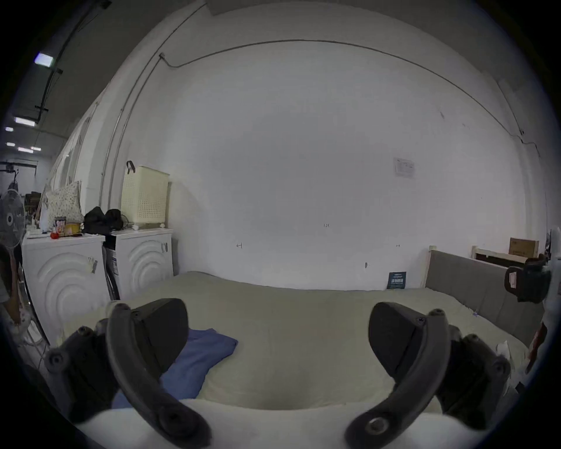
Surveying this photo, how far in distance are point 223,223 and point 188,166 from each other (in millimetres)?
657

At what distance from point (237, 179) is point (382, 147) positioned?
47.04 inches

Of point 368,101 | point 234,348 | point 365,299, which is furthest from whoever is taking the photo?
point 368,101

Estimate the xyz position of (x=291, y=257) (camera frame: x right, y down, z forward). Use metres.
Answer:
(0.080, 0.233, 1.194)

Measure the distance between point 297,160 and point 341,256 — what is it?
0.783 m

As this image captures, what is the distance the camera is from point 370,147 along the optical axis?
3.583ft

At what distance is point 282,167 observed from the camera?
119.6cm

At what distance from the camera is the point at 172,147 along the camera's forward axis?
1.338 m

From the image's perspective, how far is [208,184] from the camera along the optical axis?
128.4cm

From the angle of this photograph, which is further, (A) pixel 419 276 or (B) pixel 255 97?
(B) pixel 255 97

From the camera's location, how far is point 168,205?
1.348 meters

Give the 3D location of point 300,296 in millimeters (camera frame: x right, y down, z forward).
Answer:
(124, 456, 997)

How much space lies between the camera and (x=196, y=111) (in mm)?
1300

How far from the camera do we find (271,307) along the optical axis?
2.707ft

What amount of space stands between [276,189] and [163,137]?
4.759ft

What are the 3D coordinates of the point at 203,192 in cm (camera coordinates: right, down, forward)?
(-65.2, -28.0, 129.1)

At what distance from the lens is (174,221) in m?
1.339

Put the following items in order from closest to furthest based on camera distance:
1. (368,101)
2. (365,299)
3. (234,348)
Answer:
(234,348), (365,299), (368,101)

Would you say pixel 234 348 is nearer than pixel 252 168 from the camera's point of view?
Yes

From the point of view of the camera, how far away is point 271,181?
1.210m

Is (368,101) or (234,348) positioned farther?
(368,101)

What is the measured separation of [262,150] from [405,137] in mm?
1253

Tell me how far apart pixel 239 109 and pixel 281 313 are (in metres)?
1.623
